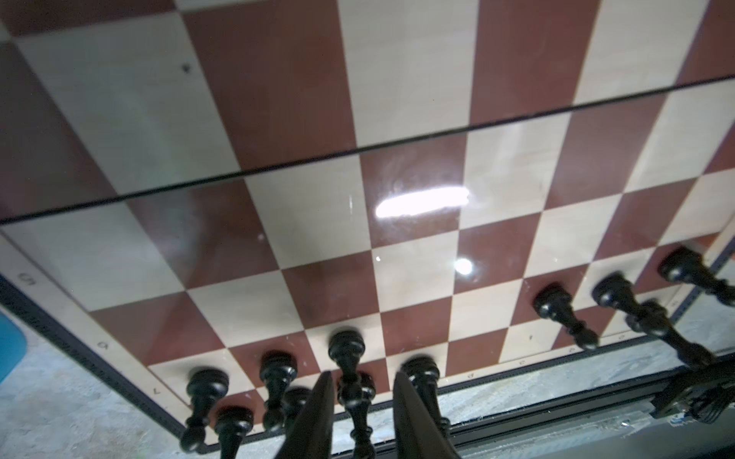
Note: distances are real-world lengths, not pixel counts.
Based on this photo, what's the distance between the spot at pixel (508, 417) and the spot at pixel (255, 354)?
Approximately 23.6cm
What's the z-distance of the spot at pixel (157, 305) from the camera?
Approximately 8.6cm
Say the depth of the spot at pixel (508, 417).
Approximately 22.8cm
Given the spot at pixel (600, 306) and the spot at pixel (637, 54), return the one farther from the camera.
The spot at pixel (600, 306)
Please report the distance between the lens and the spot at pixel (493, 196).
Approximately 8.5cm
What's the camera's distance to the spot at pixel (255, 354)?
Approximately 10.7cm
